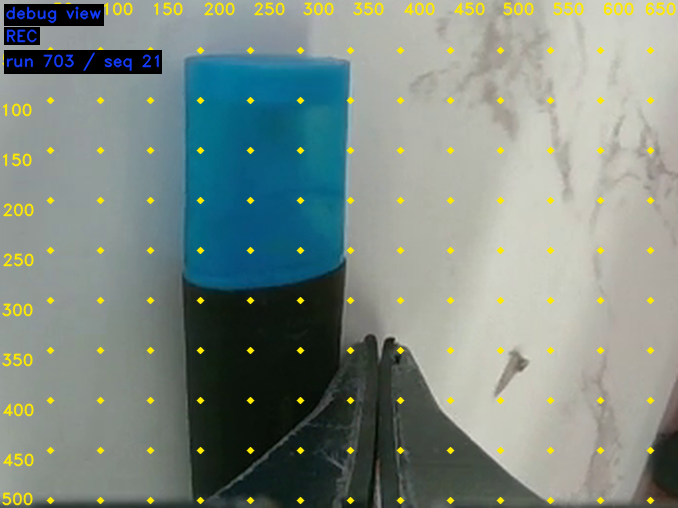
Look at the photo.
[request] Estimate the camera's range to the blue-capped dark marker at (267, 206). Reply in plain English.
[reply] I'd estimate 11.3 centimetres.
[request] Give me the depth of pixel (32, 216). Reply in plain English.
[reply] 10.8 centimetres.
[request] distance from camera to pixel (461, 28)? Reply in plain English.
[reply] Looks like 14.9 centimetres.
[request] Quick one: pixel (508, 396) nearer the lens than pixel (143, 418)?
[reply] No.
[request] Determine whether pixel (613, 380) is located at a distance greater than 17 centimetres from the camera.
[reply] Yes.
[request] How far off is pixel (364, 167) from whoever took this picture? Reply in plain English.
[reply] About 14.2 centimetres from the camera.
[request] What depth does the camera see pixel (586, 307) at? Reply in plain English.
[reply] Around 20.1 centimetres.
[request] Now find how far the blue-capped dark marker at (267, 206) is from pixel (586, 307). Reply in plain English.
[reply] ~11.8 centimetres
